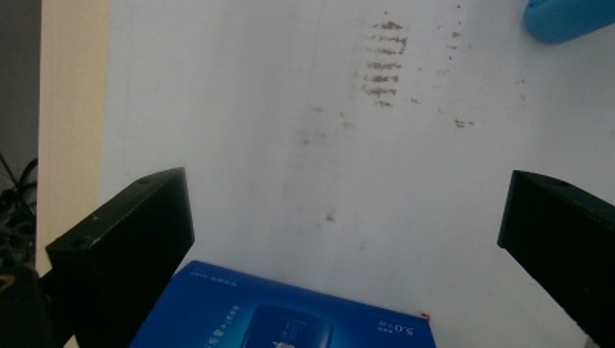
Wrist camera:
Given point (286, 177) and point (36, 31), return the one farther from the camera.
Point (36, 31) is further away.
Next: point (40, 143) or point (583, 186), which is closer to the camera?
Point (583, 186) is the nearer one.
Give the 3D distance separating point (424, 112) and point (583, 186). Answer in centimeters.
Estimated: 15.1 cm.
